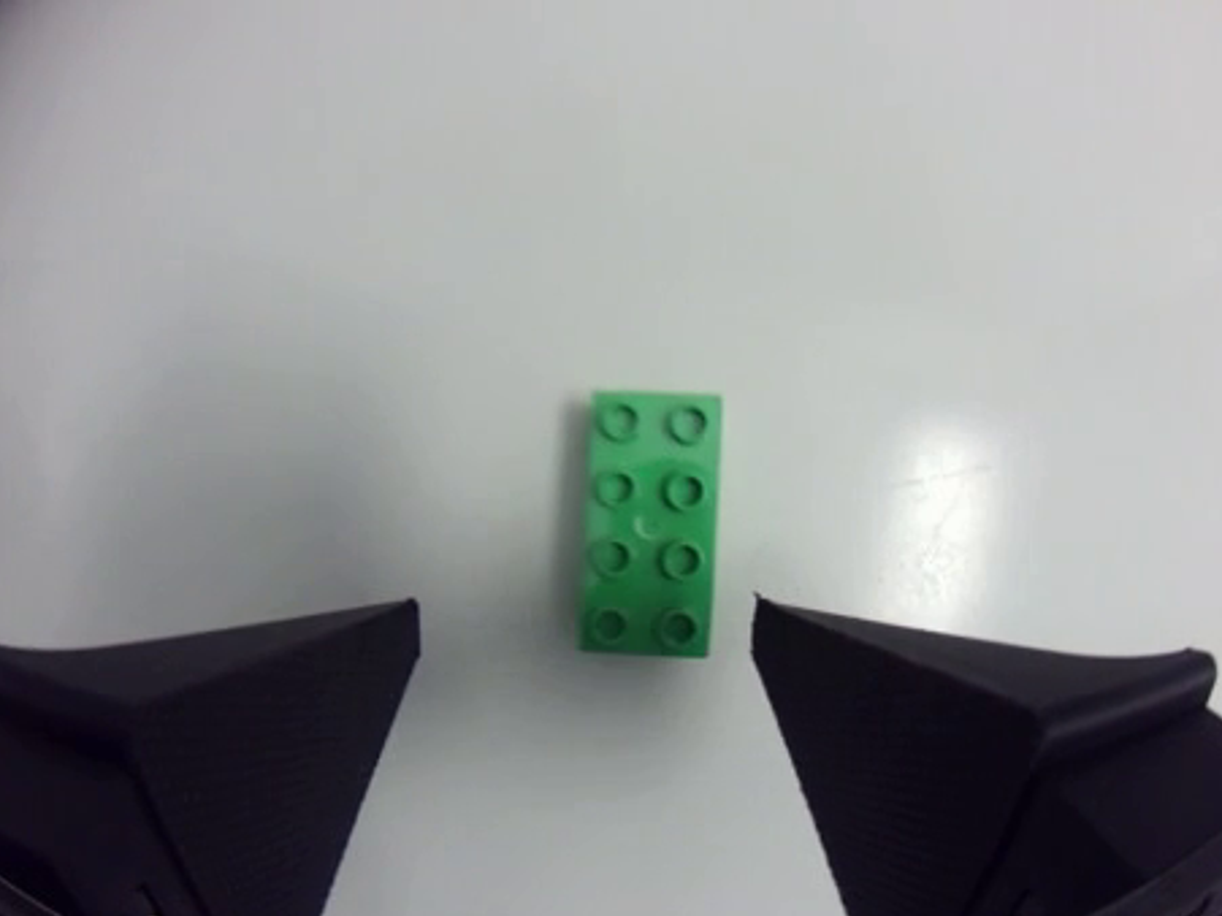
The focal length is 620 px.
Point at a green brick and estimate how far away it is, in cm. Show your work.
Location: (651, 510)
Endpoints: (642, 654), (658, 395)
Apparent size = sqrt((658 - 642)^2 + (654 - 395)^2) = 259 px
Real size: about 6.3 cm
Distance = focal length * real size / apparent size = 620 * 6.3 / 259 = 15.1 cm
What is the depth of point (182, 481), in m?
0.179
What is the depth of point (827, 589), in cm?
15.4
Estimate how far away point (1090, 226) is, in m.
0.153
